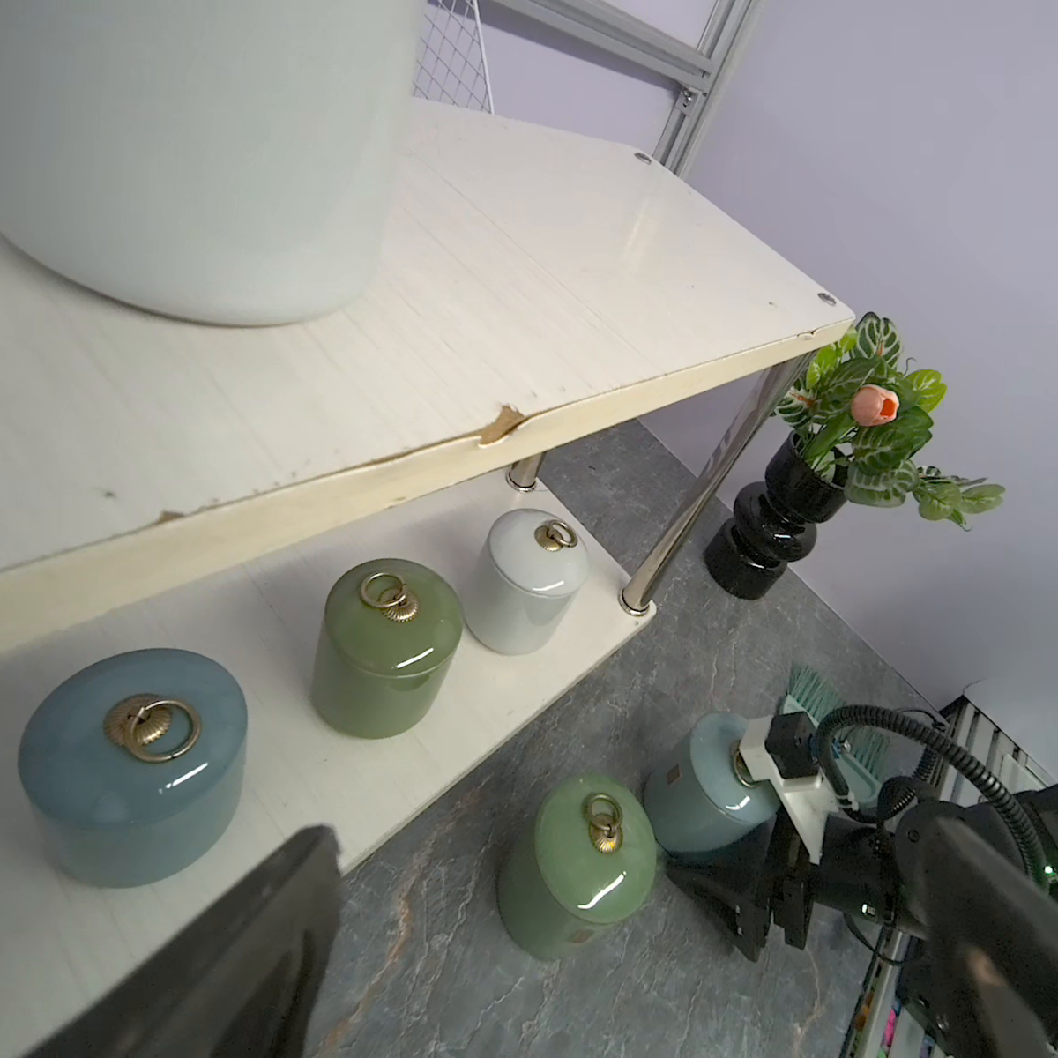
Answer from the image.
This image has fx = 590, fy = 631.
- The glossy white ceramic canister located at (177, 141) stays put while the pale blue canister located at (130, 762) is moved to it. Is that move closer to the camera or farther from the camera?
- Closer.
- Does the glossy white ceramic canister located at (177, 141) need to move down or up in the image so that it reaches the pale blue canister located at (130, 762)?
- Down.
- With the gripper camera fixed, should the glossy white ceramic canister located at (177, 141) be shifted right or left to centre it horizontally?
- Right.
